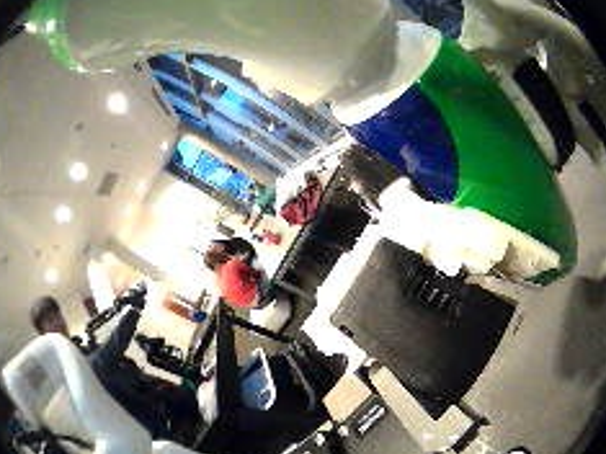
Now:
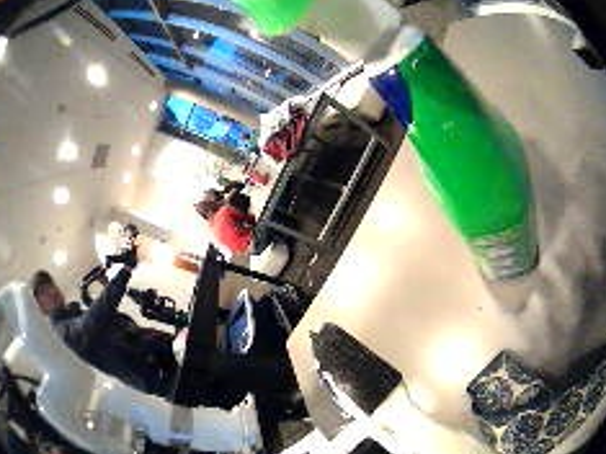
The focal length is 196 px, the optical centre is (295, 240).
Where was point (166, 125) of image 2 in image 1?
[173, 165]
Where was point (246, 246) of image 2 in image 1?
[250, 300]
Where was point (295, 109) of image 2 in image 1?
[310, 178]
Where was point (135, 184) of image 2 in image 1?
[135, 218]
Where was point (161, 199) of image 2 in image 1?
[158, 238]
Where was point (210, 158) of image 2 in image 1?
[211, 204]
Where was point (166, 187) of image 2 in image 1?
[165, 226]
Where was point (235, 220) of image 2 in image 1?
[242, 274]
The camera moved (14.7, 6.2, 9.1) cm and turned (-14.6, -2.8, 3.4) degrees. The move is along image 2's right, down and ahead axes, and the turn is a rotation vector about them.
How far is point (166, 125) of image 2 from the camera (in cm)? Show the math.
Match in image 1: (173, 165)
Lens distortion: too large to triangulate
Estimated depth ≈ 480.6 cm
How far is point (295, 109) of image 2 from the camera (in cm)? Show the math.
Match in image 1: (310, 178)
Lens distortion: too large to triangulate
Estimated depth ≈ 126.9 cm
